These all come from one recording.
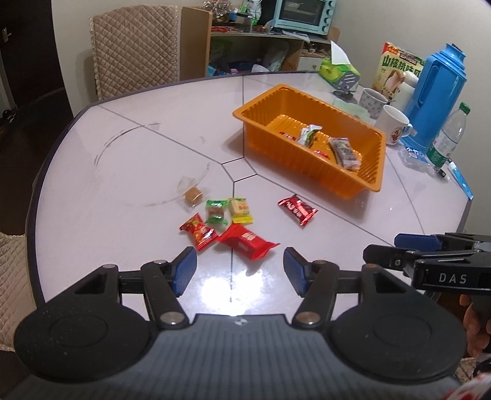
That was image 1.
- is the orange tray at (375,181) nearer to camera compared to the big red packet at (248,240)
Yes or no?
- No
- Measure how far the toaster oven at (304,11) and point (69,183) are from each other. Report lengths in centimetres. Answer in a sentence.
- distance from the toaster oven at (304,11) to point (69,183) is roughly 147.5 centimetres
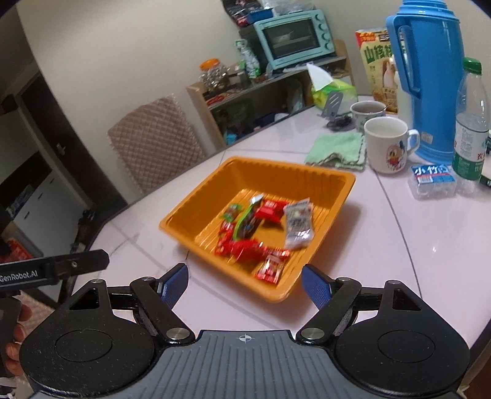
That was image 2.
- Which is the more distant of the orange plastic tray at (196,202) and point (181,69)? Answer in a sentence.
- Of the orange plastic tray at (196,202) and point (181,69), the one with the larger depth is point (181,69).
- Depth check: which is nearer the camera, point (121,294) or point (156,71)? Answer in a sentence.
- Of point (121,294) and point (156,71), the one in front from the camera's view is point (121,294).
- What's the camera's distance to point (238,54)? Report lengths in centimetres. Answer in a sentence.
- The camera sees point (238,54) at a depth of 118.7 centimetres.
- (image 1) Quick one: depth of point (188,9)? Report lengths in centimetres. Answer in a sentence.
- Point (188,9) sits 89.7 centimetres from the camera.
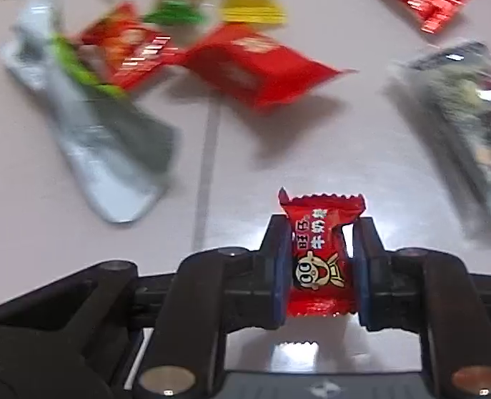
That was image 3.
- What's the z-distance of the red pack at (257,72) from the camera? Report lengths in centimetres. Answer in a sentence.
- The red pack at (257,72) appears at a camera distance of 20.4 centimetres.
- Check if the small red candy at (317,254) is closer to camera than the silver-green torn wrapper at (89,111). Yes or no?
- Yes
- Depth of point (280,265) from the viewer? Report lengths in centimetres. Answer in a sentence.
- The z-distance from the camera to point (280,265) is 11.2 centimetres.
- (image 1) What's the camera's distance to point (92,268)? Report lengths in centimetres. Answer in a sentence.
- The distance from the camera to point (92,268) comes out to 24.9 centimetres.
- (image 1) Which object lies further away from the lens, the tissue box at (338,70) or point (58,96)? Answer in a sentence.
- Of the tissue box at (338,70) and point (58,96), the one farther from the camera is point (58,96).
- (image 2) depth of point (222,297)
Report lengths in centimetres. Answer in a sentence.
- The distance from the camera to point (222,297) is 32.6 centimetres.
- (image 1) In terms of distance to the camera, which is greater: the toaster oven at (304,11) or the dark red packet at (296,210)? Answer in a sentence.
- Comparing how far the toaster oven at (304,11) and the dark red packet at (296,210) are from the camera, the farther is the toaster oven.
